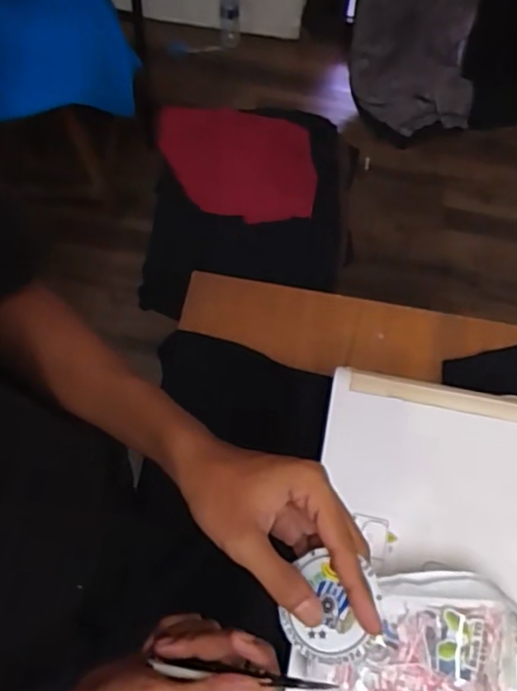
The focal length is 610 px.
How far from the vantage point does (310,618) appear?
37.3cm

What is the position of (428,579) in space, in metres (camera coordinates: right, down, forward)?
(0.146, 0.201, 0.547)

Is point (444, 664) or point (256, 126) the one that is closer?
point (444, 664)

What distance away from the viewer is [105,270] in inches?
66.80

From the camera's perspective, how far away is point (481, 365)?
0.828 metres

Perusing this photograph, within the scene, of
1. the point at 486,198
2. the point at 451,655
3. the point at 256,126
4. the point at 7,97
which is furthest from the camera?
the point at 486,198

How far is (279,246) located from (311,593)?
82.6 cm

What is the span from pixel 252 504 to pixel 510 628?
0.331 metres

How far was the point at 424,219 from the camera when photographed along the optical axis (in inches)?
71.19

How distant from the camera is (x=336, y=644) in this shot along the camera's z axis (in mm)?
369

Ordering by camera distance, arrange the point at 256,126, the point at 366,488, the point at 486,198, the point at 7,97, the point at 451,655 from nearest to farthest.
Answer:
the point at 451,655
the point at 366,488
the point at 256,126
the point at 7,97
the point at 486,198

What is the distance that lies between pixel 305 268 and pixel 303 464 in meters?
0.758

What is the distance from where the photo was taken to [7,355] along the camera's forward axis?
488mm

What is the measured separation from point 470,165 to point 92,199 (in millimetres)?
1164

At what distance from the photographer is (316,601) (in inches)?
14.75

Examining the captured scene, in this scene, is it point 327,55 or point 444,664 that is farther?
point 327,55

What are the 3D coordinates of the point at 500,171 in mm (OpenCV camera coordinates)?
(771, -557, 1928)

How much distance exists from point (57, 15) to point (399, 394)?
1.342m

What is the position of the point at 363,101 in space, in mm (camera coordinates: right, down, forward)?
(354, -823, 2004)

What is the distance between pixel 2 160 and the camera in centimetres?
159.6

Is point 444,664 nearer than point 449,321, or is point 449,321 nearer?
point 444,664

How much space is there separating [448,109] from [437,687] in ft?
6.062

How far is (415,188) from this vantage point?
1856mm
